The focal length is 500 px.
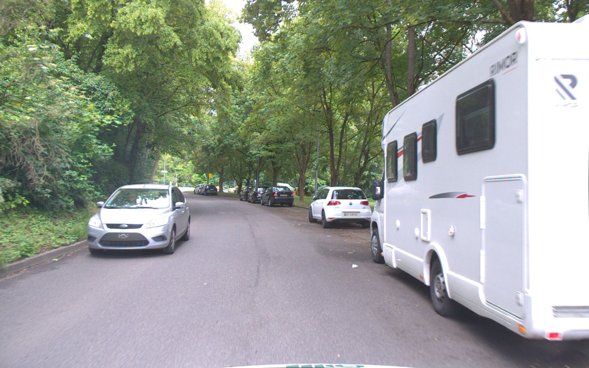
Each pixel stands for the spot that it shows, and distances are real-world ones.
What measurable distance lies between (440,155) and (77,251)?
8.52 meters

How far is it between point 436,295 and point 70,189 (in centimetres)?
1165

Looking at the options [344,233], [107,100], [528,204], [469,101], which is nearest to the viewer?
[528,204]

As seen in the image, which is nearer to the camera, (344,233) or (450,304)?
(450,304)

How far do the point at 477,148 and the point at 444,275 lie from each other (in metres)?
1.82

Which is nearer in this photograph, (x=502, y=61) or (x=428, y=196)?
(x=502, y=61)

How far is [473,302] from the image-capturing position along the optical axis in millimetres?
5027

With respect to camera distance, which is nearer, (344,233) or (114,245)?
(114,245)

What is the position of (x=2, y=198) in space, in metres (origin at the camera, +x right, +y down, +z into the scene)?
(-5.82, 0.32, 9.71)

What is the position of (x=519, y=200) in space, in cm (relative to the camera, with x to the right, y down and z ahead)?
(182, 15, 410)

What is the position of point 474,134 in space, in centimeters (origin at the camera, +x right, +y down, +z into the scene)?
(180, -46, 510)

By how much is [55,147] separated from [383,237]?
8.49m

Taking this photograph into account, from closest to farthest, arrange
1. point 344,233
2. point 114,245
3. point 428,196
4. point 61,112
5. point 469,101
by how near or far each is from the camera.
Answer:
point 469,101 → point 428,196 → point 114,245 → point 61,112 → point 344,233

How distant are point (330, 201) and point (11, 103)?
10265mm

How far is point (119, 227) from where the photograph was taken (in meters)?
10.6

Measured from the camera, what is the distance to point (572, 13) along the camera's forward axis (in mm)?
3364

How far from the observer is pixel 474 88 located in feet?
16.4

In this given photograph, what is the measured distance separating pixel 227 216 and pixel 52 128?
12672 millimetres

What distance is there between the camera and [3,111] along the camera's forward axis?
11.8 metres

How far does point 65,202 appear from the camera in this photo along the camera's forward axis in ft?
44.5

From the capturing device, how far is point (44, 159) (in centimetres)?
1305

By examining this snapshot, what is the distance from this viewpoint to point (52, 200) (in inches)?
518

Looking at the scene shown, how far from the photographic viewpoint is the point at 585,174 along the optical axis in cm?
383
